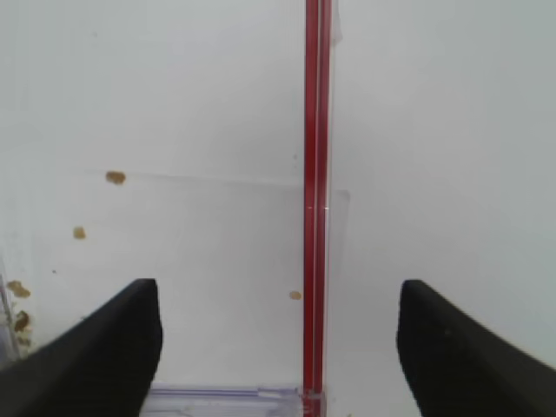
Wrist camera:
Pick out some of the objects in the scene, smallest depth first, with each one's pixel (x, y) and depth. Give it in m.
- red strip: [318, 12], 0.176 m
- brown crumb: [116, 178], 0.200 m
- brown crumb: [79, 233], 0.209 m
- brown crumb: [16, 287], 0.219 m
- brown crumb: [23, 321], 0.225 m
- brown crumb: [23, 340], 0.228 m

